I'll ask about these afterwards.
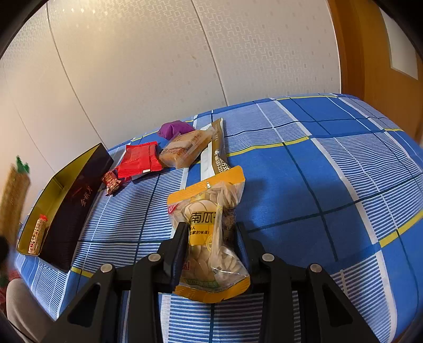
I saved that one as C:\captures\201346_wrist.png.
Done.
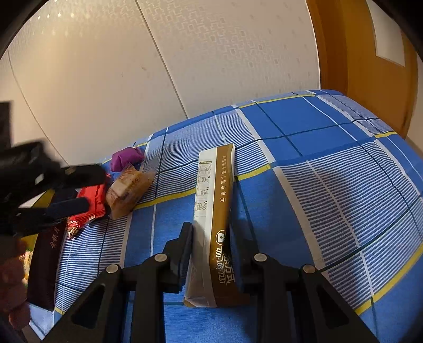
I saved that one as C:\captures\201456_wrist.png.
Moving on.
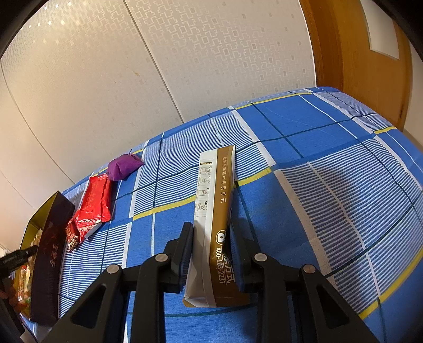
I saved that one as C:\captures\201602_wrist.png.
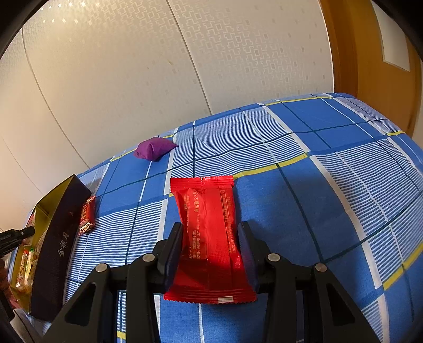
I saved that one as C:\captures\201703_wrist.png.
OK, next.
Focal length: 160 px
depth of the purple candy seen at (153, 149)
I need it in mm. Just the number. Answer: 237
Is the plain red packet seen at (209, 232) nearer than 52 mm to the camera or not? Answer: no
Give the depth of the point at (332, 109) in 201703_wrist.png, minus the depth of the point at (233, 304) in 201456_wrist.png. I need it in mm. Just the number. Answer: 128
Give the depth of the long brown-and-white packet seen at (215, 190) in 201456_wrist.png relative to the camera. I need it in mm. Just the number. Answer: 144
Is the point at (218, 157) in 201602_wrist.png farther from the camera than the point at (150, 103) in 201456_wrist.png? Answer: no
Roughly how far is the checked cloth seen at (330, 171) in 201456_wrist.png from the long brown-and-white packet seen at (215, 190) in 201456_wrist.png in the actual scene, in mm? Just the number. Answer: 121
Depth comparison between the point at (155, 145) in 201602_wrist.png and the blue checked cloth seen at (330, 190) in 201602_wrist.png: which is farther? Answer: point at (155, 145) in 201602_wrist.png
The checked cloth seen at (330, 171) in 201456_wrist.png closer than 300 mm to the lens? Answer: yes
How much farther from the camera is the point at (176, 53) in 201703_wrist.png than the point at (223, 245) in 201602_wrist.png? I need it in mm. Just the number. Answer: 135
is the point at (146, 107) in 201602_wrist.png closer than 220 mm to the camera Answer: no
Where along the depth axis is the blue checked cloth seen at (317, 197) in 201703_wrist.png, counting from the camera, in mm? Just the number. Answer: 124
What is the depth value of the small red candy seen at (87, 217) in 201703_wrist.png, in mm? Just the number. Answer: 186
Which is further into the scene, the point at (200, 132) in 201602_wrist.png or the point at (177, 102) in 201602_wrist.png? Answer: point at (177, 102) in 201602_wrist.png
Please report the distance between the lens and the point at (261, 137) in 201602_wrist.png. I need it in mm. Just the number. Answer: 195
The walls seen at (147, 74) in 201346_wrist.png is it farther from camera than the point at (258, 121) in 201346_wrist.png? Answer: yes
